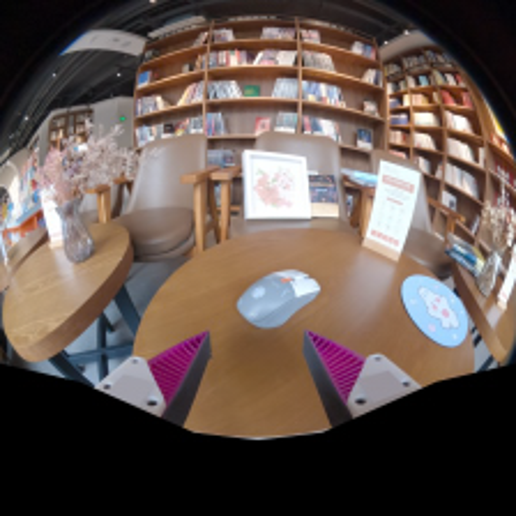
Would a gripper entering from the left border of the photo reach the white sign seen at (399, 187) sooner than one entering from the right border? no
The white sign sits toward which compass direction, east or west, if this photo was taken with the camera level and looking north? east
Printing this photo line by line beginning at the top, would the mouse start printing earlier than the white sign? no
